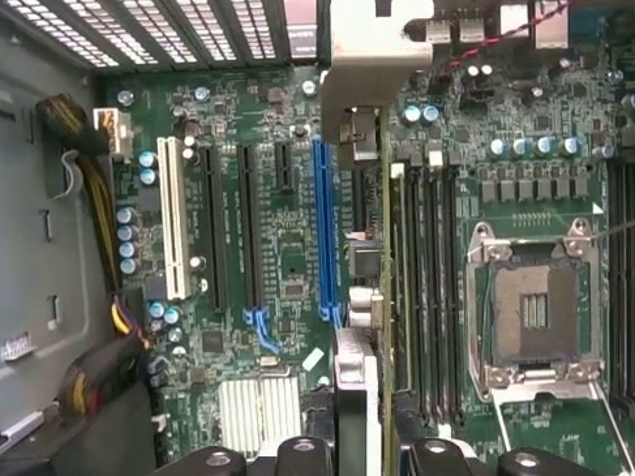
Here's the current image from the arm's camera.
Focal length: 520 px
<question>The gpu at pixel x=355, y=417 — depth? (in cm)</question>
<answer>about 13.2 centimetres</answer>
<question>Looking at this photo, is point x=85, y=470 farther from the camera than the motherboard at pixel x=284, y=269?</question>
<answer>nope</answer>
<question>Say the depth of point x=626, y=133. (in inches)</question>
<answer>about 11.0 inches</answer>
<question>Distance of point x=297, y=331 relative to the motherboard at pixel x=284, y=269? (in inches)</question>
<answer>about 1.4 inches</answer>
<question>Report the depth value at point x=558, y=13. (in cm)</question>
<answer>about 25.4 centimetres</answer>
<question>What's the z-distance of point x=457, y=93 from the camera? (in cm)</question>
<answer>about 28.4 centimetres</answer>
